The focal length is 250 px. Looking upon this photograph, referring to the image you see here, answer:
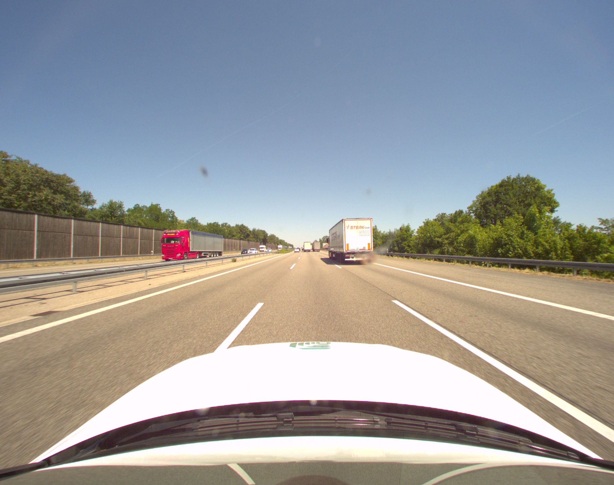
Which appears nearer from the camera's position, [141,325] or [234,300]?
[141,325]

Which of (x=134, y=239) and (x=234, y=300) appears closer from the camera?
(x=234, y=300)

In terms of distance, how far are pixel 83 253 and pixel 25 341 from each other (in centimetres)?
3614

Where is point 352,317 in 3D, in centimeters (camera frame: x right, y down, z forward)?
(100, 161, 549)

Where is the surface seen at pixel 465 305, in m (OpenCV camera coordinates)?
(4.02, 1.59, 6.43)

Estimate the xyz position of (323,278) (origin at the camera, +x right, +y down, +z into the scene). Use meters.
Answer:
(0.80, 1.76, 12.55)

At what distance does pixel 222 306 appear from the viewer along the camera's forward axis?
6.63 metres

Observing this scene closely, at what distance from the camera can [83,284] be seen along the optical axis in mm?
10779

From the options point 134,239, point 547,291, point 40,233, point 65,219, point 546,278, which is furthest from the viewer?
point 134,239

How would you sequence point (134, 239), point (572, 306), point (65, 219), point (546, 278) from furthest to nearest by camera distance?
point (134, 239) > point (65, 219) > point (546, 278) > point (572, 306)

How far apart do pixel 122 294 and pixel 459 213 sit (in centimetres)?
8790

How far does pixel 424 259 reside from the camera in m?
29.2

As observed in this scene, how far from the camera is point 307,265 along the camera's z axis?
21.4m

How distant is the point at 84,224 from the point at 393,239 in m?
46.0

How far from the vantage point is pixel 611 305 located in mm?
6241

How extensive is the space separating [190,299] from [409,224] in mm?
43372

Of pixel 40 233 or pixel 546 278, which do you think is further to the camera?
pixel 40 233

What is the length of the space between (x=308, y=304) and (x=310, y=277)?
20.7ft

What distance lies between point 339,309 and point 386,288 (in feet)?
12.3

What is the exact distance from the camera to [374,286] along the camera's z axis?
9752 millimetres

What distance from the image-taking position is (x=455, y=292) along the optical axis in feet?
27.0

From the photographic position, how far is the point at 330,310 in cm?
610

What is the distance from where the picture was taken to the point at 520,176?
5478 centimetres
